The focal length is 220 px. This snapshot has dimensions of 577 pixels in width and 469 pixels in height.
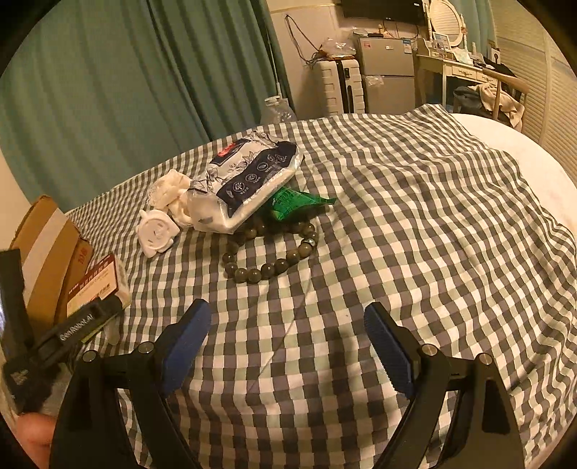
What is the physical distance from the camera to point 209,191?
176mm

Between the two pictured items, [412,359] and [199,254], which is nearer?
[412,359]

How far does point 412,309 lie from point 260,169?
16.4 cm

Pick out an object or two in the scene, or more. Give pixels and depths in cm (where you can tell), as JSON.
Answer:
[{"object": "small fridge", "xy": [388, 75], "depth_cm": 105.7}, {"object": "wipes pack", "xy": [245, 180], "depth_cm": 18.0}, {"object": "bead bracelet", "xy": [271, 267]}, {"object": "teal curtain", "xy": [126, 90], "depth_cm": 84.7}, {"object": "cloth", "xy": [414, 224], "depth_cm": 16.8}, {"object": "box", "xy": [101, 281], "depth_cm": 17.7}]

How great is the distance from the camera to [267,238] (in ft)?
0.664

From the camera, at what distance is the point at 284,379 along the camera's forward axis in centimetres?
12.1

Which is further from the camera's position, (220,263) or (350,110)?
(350,110)

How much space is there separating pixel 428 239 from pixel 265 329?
0.149 meters

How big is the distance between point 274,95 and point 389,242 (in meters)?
1.858

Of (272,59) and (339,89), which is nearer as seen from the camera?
(339,89)

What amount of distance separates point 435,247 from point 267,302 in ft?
0.470

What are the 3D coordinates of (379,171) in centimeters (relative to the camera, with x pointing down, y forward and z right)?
(-7.3, 21.3, 9.7)

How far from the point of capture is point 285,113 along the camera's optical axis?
122.5 centimetres

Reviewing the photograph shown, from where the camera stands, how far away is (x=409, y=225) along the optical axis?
0.167 m

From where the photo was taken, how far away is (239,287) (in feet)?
0.581

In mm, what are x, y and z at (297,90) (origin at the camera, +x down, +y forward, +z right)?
(-1216, 1506, 79)

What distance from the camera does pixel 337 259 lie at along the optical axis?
0.528ft

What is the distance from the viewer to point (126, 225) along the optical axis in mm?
289
